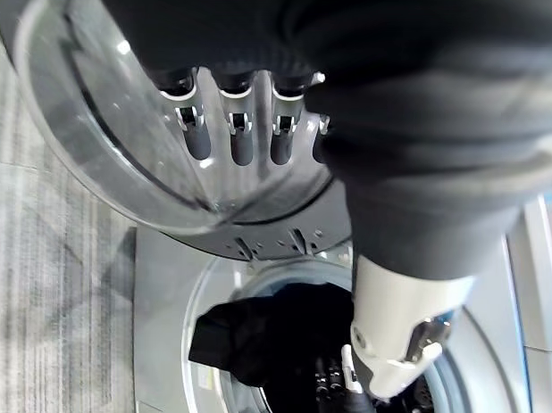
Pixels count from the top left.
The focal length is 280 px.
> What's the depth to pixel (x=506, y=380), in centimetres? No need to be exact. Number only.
26
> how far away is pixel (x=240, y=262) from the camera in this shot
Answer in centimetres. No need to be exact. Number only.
46
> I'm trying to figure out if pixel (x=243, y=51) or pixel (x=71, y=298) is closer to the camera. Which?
pixel (x=243, y=51)
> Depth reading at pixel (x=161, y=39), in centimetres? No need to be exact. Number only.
7
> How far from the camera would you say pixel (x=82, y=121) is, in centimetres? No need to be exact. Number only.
30
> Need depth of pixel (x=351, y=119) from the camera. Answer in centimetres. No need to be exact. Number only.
6
